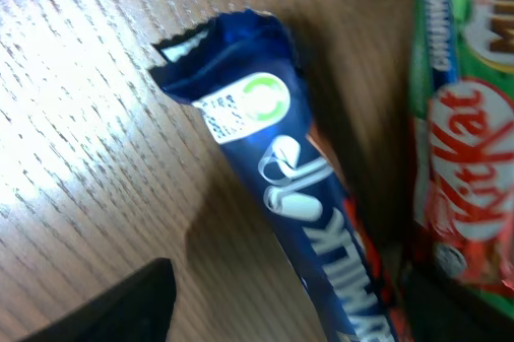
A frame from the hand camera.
Q: What is the lateral distance, with direction, from the gripper tips to the glossy blue Oreo biscuit packet?
A: My estimate is 1.1 centimetres left.
